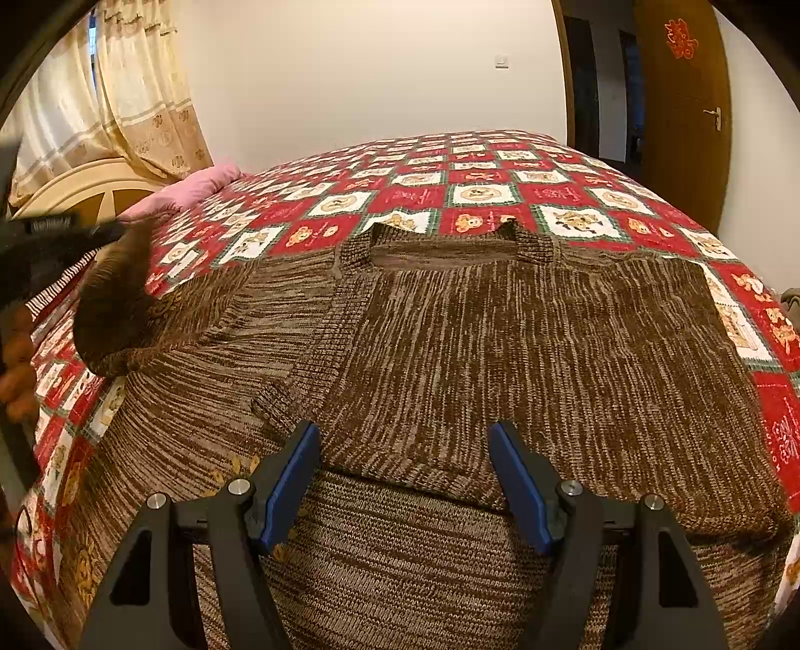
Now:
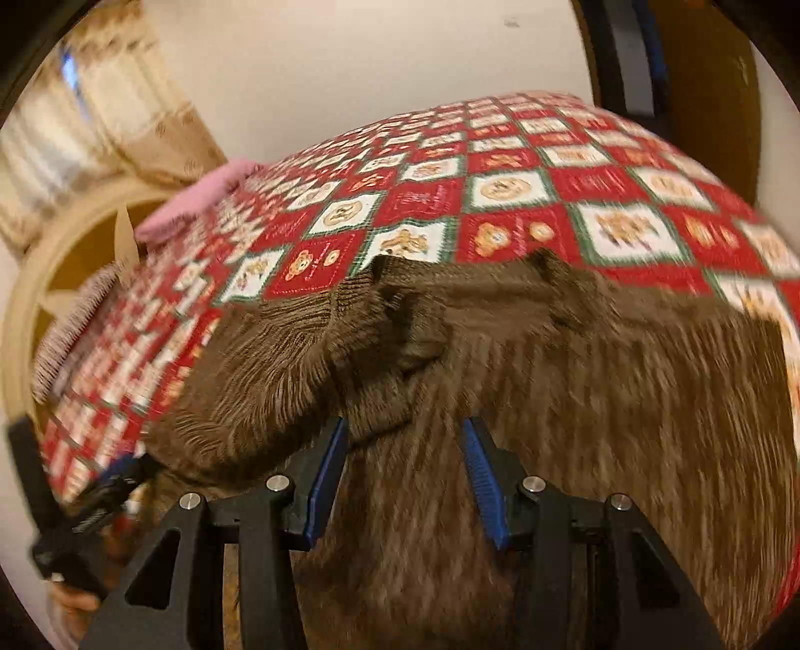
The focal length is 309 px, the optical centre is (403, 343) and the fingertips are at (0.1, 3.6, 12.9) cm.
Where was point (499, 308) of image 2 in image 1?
[477, 257]
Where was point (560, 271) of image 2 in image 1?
[525, 233]
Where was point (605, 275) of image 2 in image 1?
[559, 241]
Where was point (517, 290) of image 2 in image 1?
[490, 244]
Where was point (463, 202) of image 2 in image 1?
[445, 200]
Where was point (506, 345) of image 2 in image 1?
[485, 267]
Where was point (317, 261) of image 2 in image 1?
[316, 233]
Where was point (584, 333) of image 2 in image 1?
[544, 264]
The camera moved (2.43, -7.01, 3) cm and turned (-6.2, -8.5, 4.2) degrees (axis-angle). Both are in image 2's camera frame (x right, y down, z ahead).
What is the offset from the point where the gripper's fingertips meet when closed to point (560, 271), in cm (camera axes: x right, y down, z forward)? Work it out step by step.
Match in image 1: (525, 233)
Lens distortion: too large to triangulate
Depth ≈ 15.0 cm
Right of the camera ≈ 8.6 cm
Down from the camera ≈ -4.0 cm
Offset = (right, down, depth) - fingertips = (8.6, -4.0, 15.0) - (0.1, 3.6, 12.9) = (8.5, -7.6, 2.1) cm
Is that point where the fingertips would close? no
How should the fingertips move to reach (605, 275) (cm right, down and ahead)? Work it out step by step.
Match in image 1: (559, 241)
Lens distortion: too large to triangulate
Depth ≈ 15.9 cm
Right of the camera ≈ 12.7 cm
Down from the camera ≈ -4.3 cm
Offset = (right, down, depth) - fingertips = (12.7, -4.3, 15.9) - (0.1, 3.6, 12.9) = (12.6, -7.9, 3.0) cm
Is that point where the fingertips would close? no
